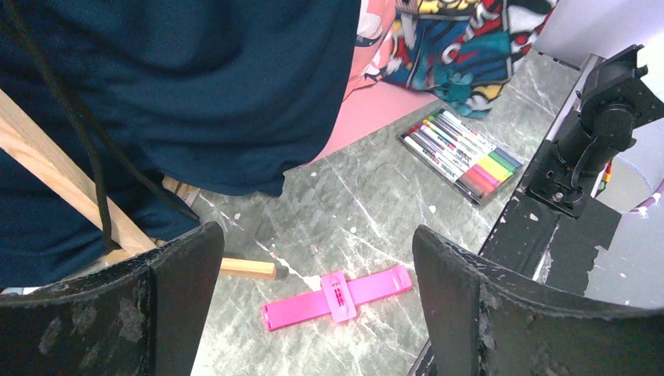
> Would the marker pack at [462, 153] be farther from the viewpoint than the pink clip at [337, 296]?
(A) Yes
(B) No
(A)
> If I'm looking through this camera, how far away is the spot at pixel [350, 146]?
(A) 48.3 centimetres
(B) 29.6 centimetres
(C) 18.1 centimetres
(A)
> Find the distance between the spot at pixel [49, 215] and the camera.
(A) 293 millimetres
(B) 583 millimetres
(A)
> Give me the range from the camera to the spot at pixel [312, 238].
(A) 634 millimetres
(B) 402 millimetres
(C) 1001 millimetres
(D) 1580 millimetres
(B)
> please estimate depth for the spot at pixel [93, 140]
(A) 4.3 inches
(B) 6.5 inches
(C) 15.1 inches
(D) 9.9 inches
(D)
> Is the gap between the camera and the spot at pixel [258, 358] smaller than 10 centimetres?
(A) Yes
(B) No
(B)
